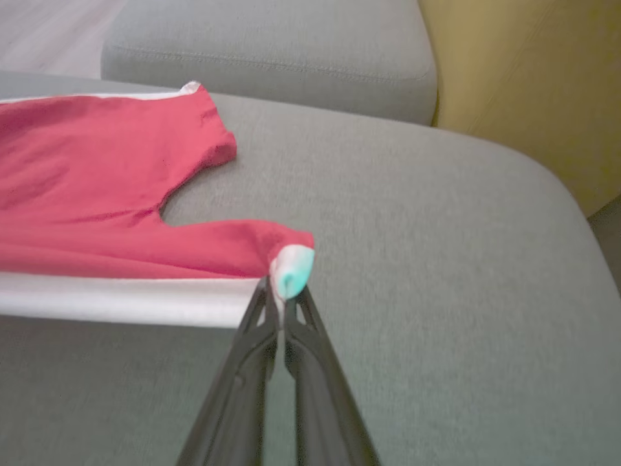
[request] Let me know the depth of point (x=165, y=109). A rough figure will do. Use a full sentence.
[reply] Point (x=165, y=109) is at a depth of 13 inches.
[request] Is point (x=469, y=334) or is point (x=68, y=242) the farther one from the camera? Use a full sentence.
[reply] From the camera's viewpoint, the farther of point (x=469, y=334) and point (x=68, y=242) is point (x=469, y=334).
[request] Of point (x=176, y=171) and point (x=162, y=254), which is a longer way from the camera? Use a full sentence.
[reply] Between point (x=176, y=171) and point (x=162, y=254), the more distant from the lens is point (x=176, y=171).
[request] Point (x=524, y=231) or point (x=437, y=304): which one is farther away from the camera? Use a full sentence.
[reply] Measured from the camera, the farther of point (x=524, y=231) and point (x=437, y=304) is point (x=524, y=231).
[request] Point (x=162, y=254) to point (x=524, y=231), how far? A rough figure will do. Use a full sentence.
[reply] The actual distance between point (x=162, y=254) and point (x=524, y=231) is close to 13 inches.
